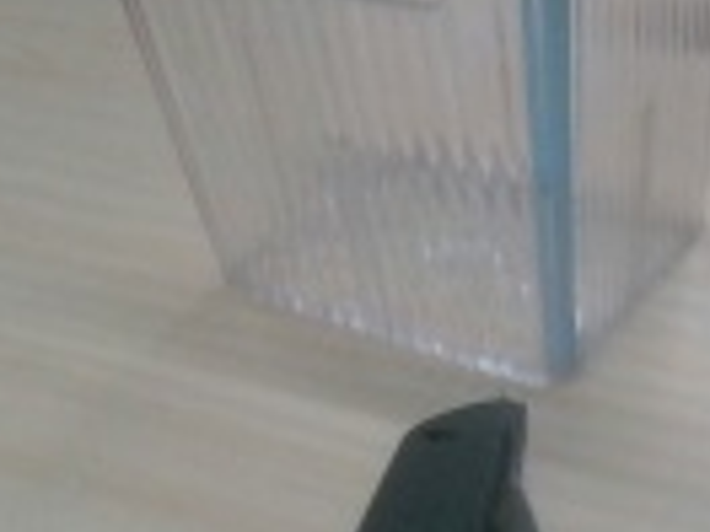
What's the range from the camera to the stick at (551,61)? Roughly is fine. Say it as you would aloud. twenty-one centimetres
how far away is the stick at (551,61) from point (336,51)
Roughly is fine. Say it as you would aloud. four centimetres
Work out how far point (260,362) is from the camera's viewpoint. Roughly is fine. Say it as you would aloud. twenty-eight centimetres
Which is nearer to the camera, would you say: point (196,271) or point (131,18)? point (131,18)
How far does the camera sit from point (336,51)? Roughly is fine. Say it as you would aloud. twenty-three centimetres
